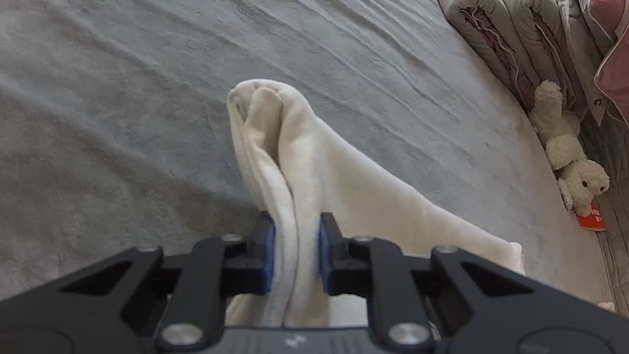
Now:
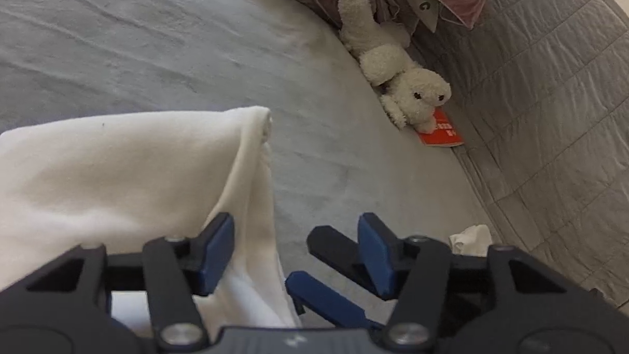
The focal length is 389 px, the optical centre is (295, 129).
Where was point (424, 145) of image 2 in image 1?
[579, 226]
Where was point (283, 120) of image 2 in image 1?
[511, 194]
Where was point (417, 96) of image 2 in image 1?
[584, 184]
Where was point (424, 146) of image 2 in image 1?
[579, 228]
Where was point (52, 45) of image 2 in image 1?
[400, 114]
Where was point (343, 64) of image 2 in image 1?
[534, 146]
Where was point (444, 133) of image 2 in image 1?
[593, 218]
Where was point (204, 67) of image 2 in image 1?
[472, 145]
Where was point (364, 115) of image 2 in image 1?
[549, 195]
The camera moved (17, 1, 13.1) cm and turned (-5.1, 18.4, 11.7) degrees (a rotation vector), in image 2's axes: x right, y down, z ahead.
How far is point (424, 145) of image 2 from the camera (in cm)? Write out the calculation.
Match in image 1: (579, 226)
Lens distortion: too large to triangulate
Depth by eye ≈ 77.9 cm
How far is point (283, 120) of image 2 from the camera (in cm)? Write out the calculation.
Match in image 1: (511, 194)
Lens distortion: too large to triangulate
Depth by eye ≈ 45.8 cm
